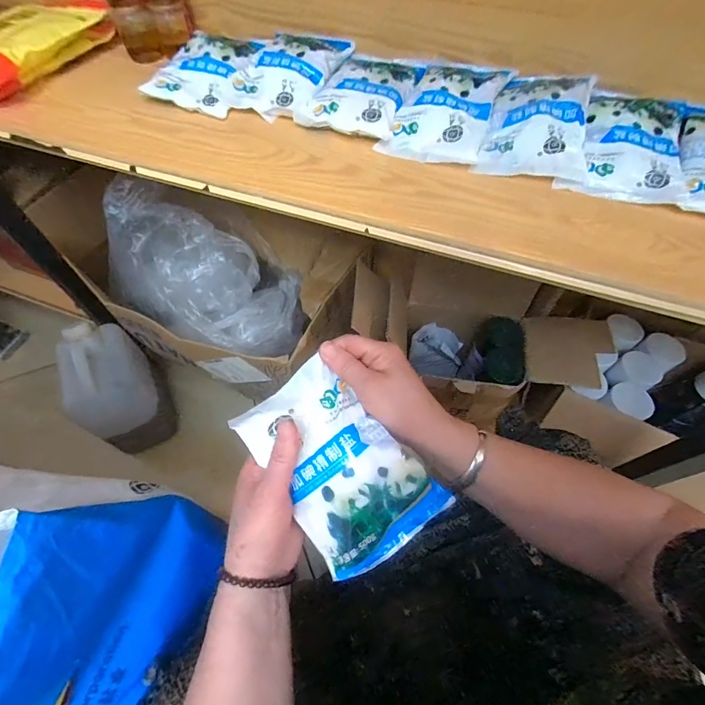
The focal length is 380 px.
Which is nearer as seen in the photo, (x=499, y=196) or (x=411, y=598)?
(x=499, y=196)

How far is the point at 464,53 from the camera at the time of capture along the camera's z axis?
500 mm

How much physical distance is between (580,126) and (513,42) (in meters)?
0.163

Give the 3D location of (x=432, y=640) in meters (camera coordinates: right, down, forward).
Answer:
(0.116, 0.416, 0.552)

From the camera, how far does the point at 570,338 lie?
61.1 cm

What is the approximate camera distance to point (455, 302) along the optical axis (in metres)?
0.687

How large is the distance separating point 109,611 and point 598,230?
562 mm

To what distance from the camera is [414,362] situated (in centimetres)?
78.8

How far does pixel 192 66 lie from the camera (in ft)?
1.578

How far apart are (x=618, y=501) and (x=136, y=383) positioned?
0.777m

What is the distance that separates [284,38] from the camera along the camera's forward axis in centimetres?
48.9

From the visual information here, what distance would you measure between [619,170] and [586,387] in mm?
313

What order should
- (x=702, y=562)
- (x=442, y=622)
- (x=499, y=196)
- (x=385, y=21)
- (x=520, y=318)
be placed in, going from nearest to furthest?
(x=702, y=562)
(x=499, y=196)
(x=385, y=21)
(x=442, y=622)
(x=520, y=318)

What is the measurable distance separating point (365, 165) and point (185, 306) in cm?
35.2

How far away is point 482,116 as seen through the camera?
0.425 meters

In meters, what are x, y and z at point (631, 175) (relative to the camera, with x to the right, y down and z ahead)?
(0.284, -0.180, 0.384)

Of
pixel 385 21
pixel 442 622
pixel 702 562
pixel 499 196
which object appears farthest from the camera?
pixel 442 622

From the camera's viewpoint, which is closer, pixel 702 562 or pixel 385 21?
pixel 702 562

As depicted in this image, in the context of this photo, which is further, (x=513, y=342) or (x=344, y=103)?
(x=513, y=342)

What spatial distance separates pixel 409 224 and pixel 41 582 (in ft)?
1.321

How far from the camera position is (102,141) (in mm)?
433

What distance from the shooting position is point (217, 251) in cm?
67.3

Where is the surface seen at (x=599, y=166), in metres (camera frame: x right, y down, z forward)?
(0.258, -0.195, 0.394)
